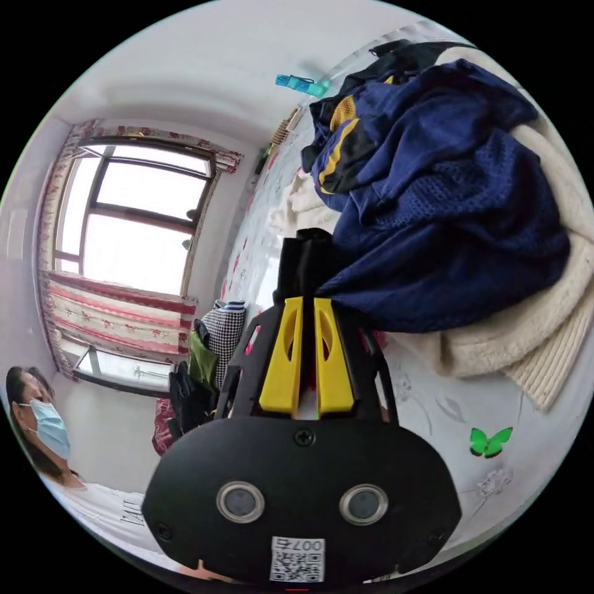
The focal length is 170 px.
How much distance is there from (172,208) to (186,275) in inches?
34.19

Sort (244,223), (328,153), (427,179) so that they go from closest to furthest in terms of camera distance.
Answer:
(427,179), (328,153), (244,223)

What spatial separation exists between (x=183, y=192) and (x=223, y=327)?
6.492ft

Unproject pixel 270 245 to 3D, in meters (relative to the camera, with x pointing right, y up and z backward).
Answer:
(-0.094, 0.214, -0.627)

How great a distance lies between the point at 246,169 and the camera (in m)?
1.564

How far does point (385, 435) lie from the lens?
42 millimetres

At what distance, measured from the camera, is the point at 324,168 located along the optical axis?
0.786 ft

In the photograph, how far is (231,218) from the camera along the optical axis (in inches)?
68.05

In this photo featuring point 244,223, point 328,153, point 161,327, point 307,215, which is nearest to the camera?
point 328,153

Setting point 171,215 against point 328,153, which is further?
point 171,215

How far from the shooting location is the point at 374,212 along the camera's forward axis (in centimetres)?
15.5

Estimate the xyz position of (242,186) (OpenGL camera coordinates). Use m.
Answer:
(-0.588, 1.286, -1.634)

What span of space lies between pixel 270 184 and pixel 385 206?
1.001 metres

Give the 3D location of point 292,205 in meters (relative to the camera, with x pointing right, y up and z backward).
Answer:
(-0.008, 0.270, -0.441)

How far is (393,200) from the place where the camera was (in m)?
0.130

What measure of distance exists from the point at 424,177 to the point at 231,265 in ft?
5.065

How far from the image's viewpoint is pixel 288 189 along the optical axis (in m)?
0.554

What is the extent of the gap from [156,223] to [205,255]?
0.797 m

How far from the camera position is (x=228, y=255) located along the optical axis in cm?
176.4

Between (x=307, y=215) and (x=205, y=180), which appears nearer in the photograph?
(x=307, y=215)

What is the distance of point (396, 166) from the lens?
113 mm

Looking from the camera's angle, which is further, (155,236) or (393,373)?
(155,236)

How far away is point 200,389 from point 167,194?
215.4 centimetres
